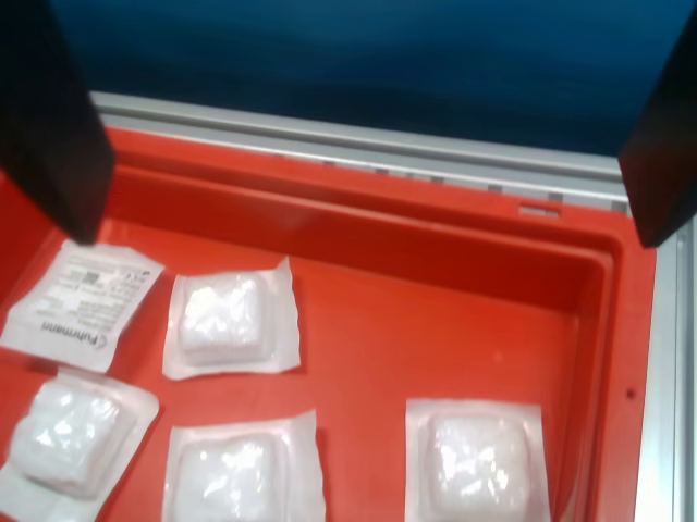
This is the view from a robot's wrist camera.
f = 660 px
From the lens, the surface at [278, 204] is about 38.9 centimeters away.
Relative to the camera, the surface at [536, 255] sits at a depth of 35.4 centimeters.
Between the surface at [590, 67] and the surface at [422, 485], the object deeper in the scene is the surface at [590, 67].
